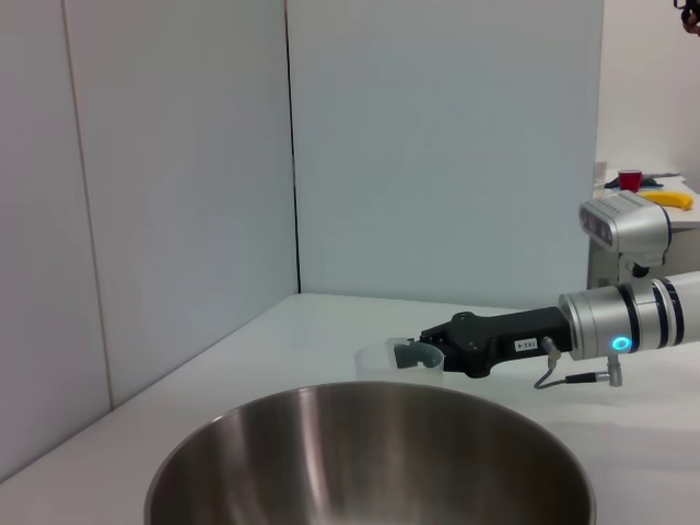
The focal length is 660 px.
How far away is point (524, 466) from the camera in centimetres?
36.9

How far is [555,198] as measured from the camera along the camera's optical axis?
84.0cm

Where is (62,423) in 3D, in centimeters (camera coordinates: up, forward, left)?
(-13.4, 56.8, 23.6)

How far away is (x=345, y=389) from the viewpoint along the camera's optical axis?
422mm

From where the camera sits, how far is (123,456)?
543 mm

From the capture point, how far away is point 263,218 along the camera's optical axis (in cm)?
86.9

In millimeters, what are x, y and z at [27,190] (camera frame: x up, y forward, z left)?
(57, 512, 239)

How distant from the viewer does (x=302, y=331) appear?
0.82 meters

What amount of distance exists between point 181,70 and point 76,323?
276mm

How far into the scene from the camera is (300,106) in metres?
0.92

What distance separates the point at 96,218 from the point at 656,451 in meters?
0.50

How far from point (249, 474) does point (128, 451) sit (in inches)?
8.14

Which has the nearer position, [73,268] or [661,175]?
[73,268]

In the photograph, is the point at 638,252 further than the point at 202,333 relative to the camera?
No

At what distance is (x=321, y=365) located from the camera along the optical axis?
2.329 feet

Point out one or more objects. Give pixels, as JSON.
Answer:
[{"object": "cup", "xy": [385, 362]}]

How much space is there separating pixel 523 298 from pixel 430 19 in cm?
37.6

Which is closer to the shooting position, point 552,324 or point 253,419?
point 253,419
